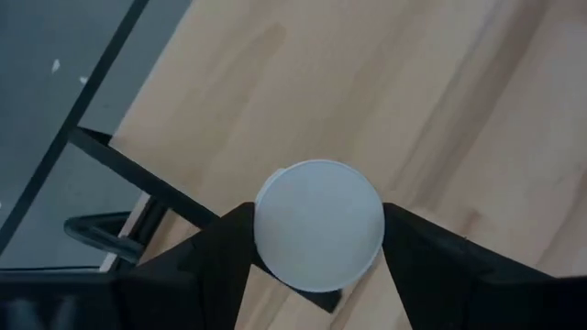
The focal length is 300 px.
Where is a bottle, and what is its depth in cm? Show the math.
Position in the image: (319, 225)
Endpoints: (319, 159), (319, 292)
Apparent size = 292 - 159 = 133 px
Actual size ≈ 4.3 cm
Distance from the camera = focal length · actual size / apparent size = 300 · 4.3 / 133 = 9.7 cm
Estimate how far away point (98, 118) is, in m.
1.31
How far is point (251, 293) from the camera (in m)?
0.34
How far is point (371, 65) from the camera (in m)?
0.20
